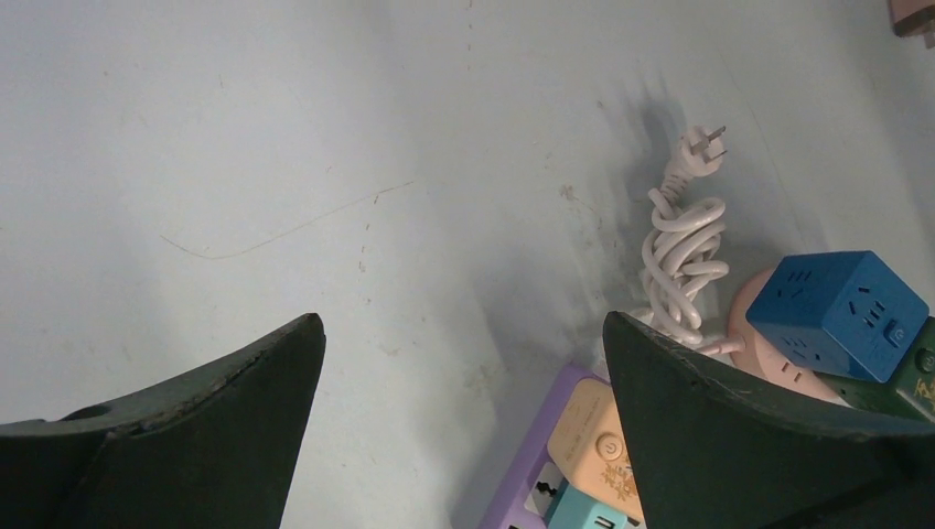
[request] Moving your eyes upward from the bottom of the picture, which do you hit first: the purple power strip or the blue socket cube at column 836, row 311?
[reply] the purple power strip
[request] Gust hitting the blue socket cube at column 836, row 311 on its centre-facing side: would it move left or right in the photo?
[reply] right
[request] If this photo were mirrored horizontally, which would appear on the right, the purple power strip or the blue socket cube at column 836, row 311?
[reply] the purple power strip
